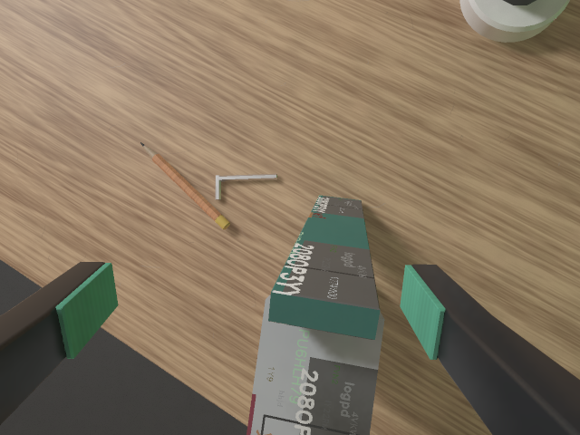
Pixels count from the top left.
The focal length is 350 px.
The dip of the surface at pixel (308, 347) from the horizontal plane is 0°.
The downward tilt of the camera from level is 82°.
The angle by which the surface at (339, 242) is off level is 74°.
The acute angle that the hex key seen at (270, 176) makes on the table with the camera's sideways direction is 1°.
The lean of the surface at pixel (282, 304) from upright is 74°.
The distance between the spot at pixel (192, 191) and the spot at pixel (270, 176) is 3.1 in.
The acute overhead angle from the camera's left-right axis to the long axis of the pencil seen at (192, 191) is 43°.
